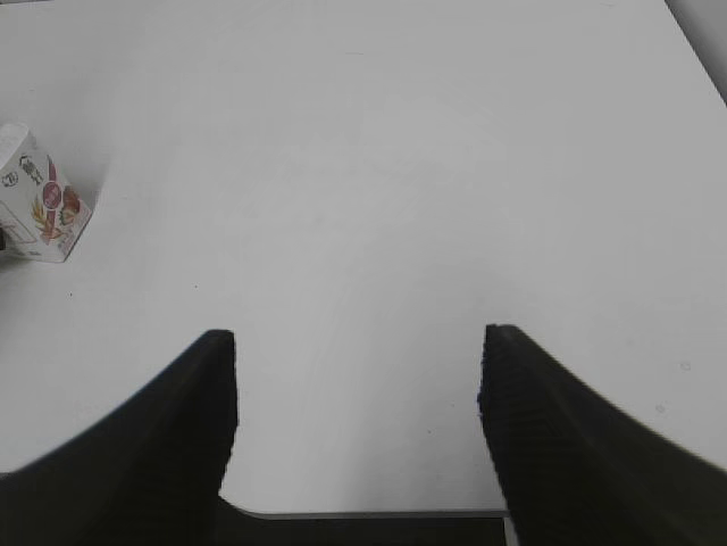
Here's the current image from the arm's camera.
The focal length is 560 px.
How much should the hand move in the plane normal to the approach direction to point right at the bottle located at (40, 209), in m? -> Left: 0.216 m and down: 0.061 m.
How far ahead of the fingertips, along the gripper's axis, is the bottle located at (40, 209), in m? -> About 0.272 m.
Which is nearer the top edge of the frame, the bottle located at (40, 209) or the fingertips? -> The bottle located at (40, 209).
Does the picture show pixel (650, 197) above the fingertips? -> Yes.
